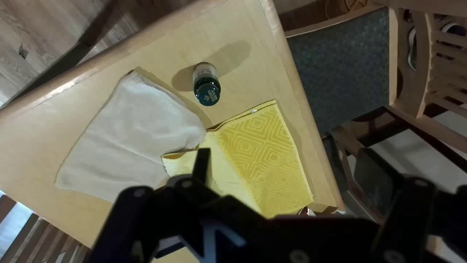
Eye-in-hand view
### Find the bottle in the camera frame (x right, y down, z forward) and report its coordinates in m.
(-0.049, -0.079, 0.459)

